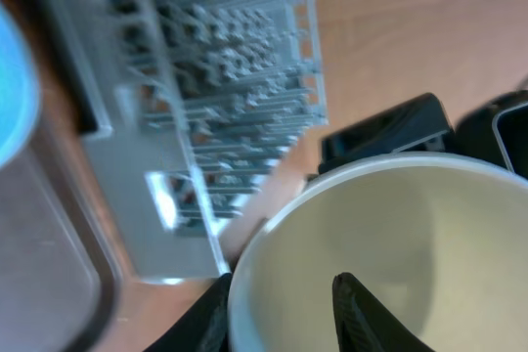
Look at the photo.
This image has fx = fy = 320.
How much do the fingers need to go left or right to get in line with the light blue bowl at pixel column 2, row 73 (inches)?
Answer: left by 6.3
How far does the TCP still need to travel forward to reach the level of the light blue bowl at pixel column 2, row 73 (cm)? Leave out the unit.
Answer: 11.5
